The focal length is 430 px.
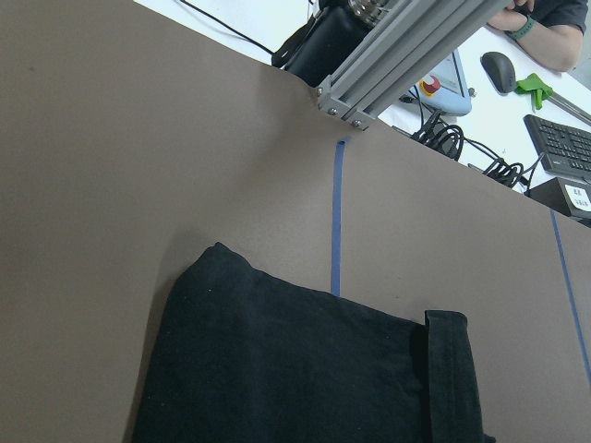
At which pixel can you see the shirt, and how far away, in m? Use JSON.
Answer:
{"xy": [296, 369], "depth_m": 0.331}

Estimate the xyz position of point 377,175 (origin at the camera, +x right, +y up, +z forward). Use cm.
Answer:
(9.0, 5.3, 47.4)

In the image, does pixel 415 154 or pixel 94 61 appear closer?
pixel 94 61

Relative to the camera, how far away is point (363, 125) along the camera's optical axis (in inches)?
18.78

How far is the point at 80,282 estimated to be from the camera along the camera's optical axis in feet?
0.917

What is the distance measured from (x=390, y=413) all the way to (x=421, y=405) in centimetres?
3.8

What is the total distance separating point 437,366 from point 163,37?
394 mm

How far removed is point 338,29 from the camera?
430 millimetres

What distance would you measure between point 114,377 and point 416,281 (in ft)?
0.980

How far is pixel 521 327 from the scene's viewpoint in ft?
1.661

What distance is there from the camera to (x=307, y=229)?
39.5 cm

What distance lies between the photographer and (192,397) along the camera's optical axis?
279 mm

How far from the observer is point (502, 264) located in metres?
0.536

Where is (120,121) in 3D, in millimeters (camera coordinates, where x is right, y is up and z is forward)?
(-138, 81, 339)

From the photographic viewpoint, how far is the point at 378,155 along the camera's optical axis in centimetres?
48.7

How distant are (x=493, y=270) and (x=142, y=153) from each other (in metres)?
0.419

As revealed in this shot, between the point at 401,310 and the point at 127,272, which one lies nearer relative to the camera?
the point at 127,272
